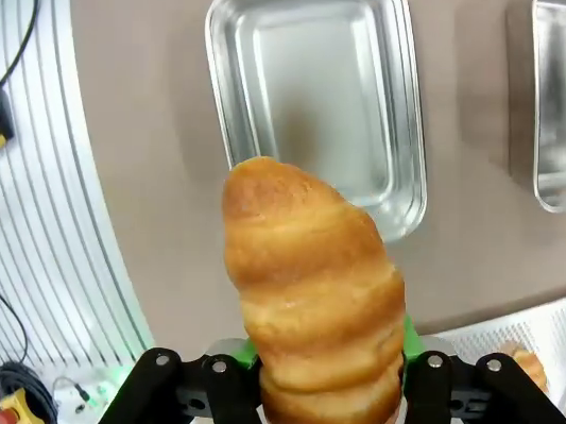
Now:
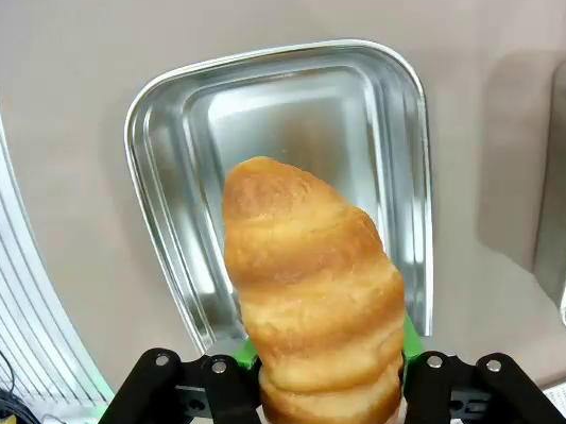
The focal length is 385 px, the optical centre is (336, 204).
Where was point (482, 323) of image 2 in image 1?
[473, 226]
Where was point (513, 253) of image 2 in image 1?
[491, 159]
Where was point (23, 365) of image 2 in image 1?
[40, 330]
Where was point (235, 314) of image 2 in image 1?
hidden
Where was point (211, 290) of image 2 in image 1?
hidden
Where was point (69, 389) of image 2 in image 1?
[83, 351]
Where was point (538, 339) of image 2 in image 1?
[526, 250]
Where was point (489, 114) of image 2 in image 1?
[459, 43]
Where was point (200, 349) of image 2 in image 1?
hidden
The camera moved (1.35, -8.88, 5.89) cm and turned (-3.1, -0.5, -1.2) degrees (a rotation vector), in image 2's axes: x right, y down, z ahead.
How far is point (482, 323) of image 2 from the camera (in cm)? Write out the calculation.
In image 1: (473, 226)
Lens distortion: too large to triangulate
Depth ≈ 27.8 cm
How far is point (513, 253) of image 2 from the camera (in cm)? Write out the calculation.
In image 1: (491, 159)
Lens distortion: too large to triangulate
Depth ≈ 25.5 cm
